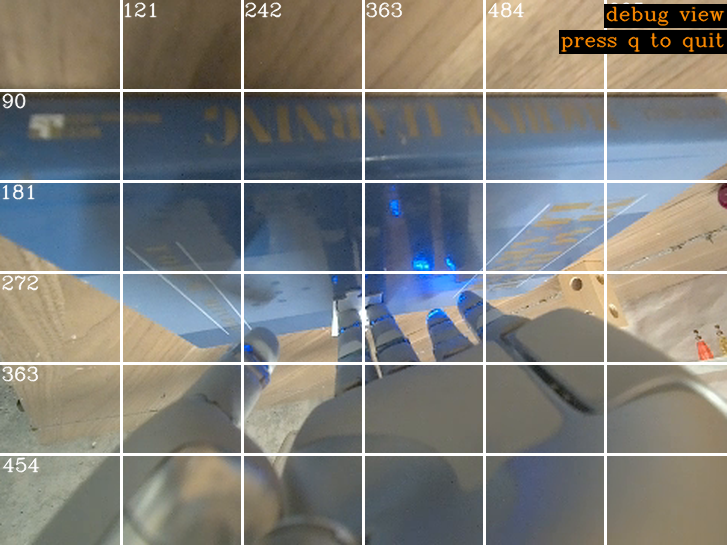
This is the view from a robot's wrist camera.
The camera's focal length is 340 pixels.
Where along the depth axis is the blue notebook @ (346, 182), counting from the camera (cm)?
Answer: 9.9
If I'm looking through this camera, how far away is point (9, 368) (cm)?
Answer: 24.8
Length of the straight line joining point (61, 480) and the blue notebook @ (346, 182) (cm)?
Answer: 73.8
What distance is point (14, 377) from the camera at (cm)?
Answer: 26.7
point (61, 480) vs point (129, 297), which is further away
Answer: point (61, 480)
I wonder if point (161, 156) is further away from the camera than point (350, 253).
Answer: no
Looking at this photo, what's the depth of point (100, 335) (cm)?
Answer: 22.8
